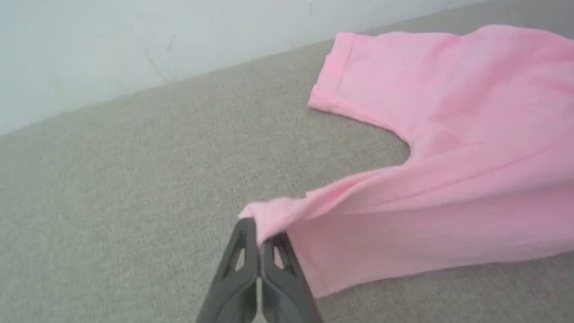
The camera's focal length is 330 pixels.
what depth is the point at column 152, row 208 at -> Approximately 0.258 m.
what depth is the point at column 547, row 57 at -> Approximately 0.296 m.
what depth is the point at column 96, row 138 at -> Approximately 0.353 m.
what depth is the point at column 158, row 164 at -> Approximately 0.298 m.
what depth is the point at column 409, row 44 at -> Approximately 0.348 m.
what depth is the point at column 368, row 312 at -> Approximately 0.181 m.
